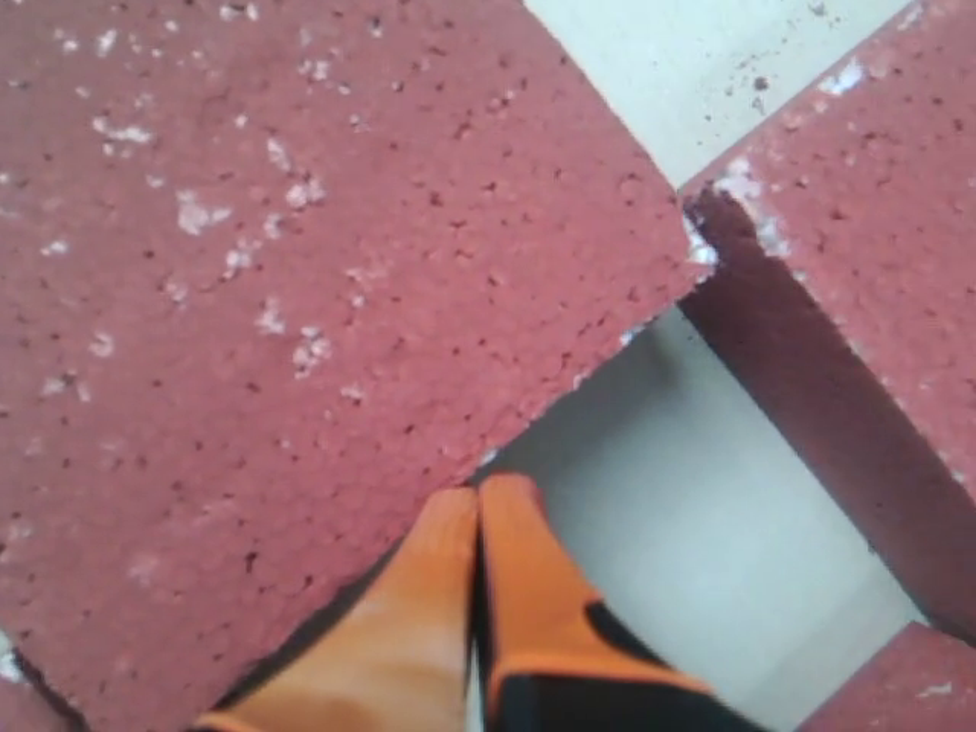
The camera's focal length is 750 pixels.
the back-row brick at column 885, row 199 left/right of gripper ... Right
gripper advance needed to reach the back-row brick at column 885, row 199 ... 23 millimeters
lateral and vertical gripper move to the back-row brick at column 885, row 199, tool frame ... Right 67 millimeters / up 49 millimeters
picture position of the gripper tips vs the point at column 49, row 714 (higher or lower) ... Higher
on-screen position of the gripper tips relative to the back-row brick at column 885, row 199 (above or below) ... Below
